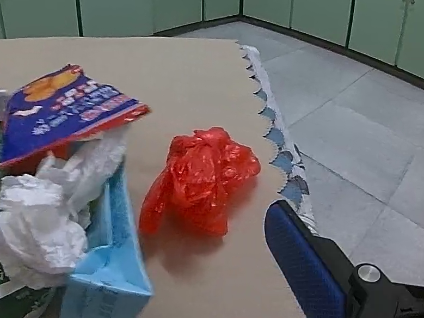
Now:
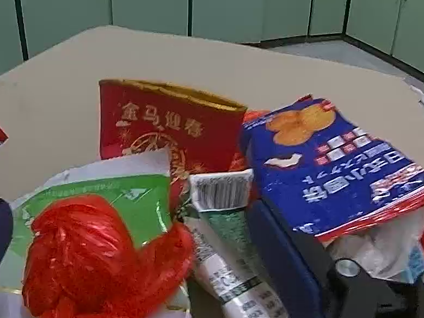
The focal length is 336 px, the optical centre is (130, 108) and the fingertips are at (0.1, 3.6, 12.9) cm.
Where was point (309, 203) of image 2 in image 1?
[34, 135]
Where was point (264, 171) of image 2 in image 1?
[7, 120]
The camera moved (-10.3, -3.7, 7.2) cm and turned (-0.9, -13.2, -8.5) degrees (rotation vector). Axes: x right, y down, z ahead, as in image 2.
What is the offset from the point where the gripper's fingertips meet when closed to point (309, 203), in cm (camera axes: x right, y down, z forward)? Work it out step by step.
Match in image 1: (34, 135)
Lens distortion: too large to triangulate
Depth by eye ≈ 13.8 cm
Right of the camera ≈ 8.5 cm
Down from the camera ≈ 4.5 cm
Offset = (right, down, depth) - fingertips = (8.5, 4.5, 13.8) - (0.1, 3.6, 12.9) = (8.4, 0.9, 0.9) cm
Between the fingers? no
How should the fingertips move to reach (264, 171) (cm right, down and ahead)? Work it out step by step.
Match in image 1: (7, 120)
Lens distortion: too large to triangulate
Depth by eye ≈ 16.7 cm
Right of the camera ≈ 7.1 cm
Down from the camera ≈ 3.3 cm
Offset = (right, down, depth) - fingertips = (7.1, 3.3, 16.7) - (0.1, 3.6, 12.9) = (7.0, -0.3, 3.8) cm
Between the fingers? no
